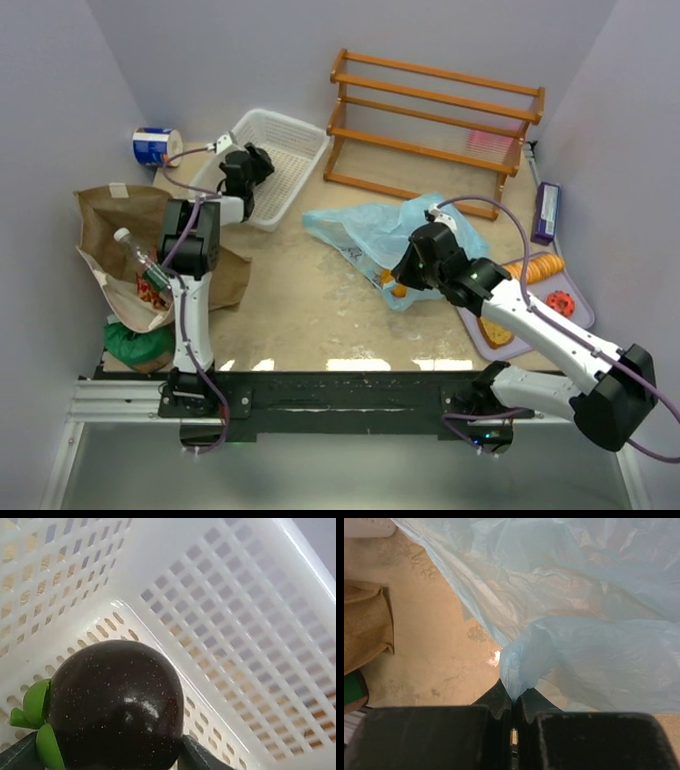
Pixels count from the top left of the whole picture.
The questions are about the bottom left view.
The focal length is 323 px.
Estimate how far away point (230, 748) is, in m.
0.235
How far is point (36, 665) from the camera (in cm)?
17.5
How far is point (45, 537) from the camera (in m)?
0.131
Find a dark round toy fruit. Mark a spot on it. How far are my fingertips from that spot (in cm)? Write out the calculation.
Where the fingertips would meet: pixel (111, 744), depth ≈ 14.8 cm
Dark round toy fruit: pixel (115, 704), depth ≈ 11.7 cm
Ahead = object depth − fingertip depth = 11.7 − 14.8 = -3.1 cm
Right of the fingertips ≈ 0.3 cm
Down from the fingertips ≈ -2.0 cm
Total distance = √(ahead² + right² + down²) = √((-3.1)² + 0.3² + (-2.0)²) = 3.7 cm
